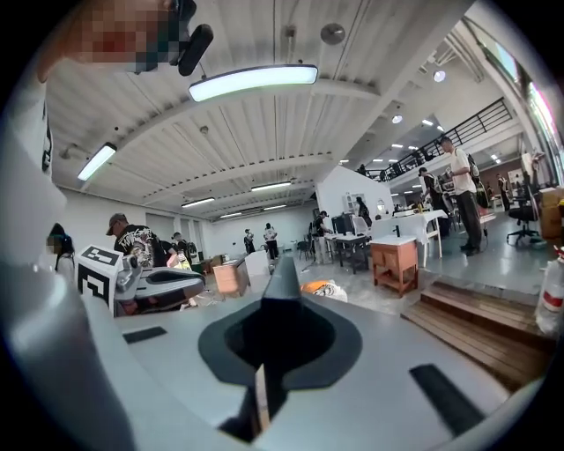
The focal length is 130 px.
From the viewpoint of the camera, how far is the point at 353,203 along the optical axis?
4.934 metres

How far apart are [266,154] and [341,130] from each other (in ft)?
5.457

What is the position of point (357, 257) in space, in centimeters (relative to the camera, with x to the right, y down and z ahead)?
(178.0, 81.2, 296.4)

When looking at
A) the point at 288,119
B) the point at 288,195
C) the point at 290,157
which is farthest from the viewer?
the point at 288,195

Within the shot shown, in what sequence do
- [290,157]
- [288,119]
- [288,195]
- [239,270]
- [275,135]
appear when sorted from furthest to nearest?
[288,195]
[290,157]
[239,270]
[275,135]
[288,119]

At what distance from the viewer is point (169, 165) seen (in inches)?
82.04

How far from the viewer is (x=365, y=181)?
495.6 cm

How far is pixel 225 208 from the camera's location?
5.050m

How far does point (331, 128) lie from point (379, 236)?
7.438 ft

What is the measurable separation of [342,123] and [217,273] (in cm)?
374.9

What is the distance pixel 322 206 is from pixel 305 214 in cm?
83.8

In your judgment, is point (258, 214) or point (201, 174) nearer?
point (201, 174)

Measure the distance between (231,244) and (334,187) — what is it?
4.715 metres

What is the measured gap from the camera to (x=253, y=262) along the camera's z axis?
4.128 meters

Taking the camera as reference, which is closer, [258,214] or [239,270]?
[239,270]

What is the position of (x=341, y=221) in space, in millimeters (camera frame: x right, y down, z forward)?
(1850, -98, 4118)

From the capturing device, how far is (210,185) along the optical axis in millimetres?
3489

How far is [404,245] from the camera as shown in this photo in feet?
4.488

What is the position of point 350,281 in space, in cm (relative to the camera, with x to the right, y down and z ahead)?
(130.7, 113.4, 236.7)

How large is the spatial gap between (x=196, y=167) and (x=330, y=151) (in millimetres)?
3216

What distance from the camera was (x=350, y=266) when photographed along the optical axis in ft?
10.396

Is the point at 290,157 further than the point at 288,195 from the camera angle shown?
No

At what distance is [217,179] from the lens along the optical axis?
2.986 meters
